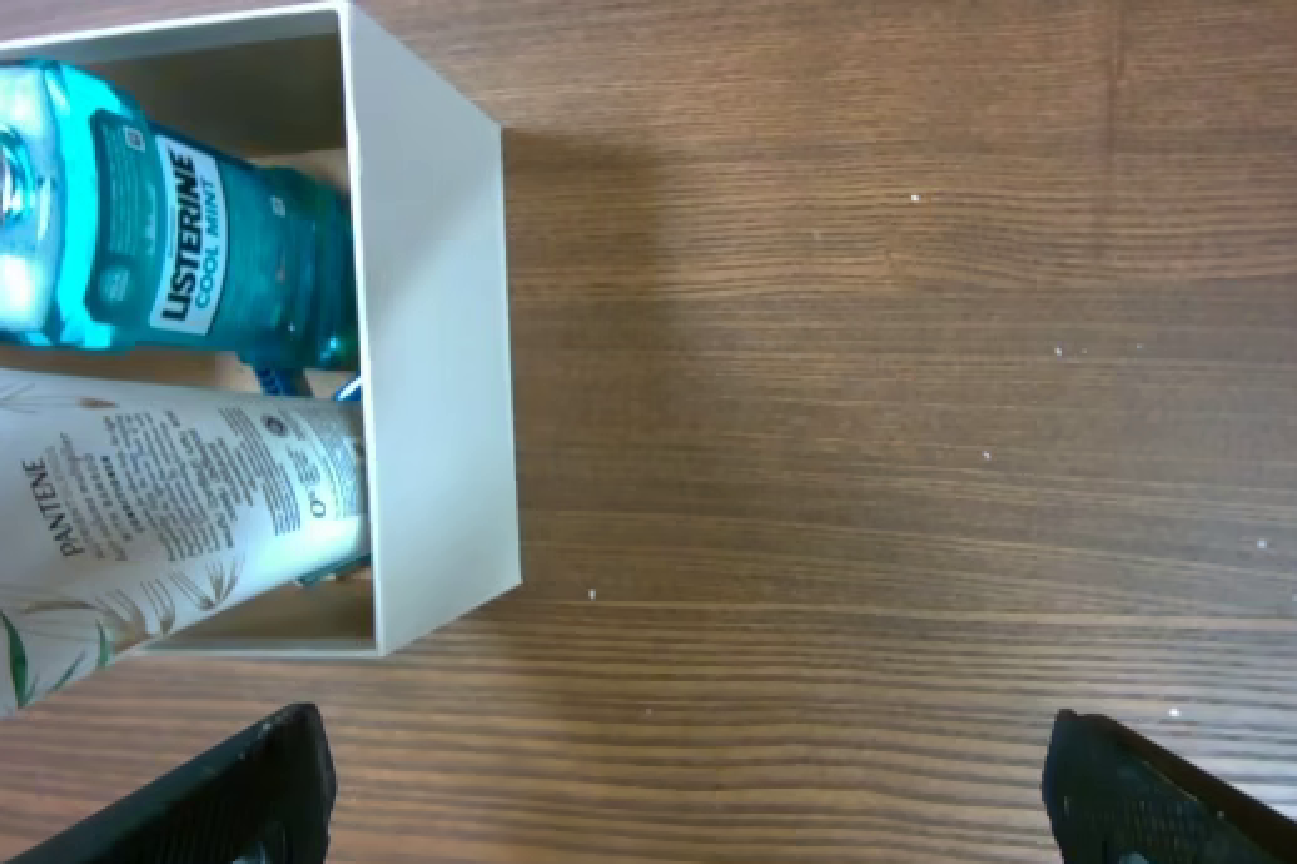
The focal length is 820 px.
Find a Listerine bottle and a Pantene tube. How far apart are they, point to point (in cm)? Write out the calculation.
Listerine bottle: pixel (111, 239), depth ≈ 21.7 cm
Pantene tube: pixel (128, 502), depth ≈ 17.4 cm
Difference across the image ≈ 7.7 cm
Depth difference = 21.7 - 17.4 = 4.3 cm
Total distance = √(difference across the image² + depth difference²) = √(7.7² + 4.3²) = 8.8 cm
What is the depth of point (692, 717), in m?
0.322
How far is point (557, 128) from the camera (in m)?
0.320
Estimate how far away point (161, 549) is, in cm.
17.7
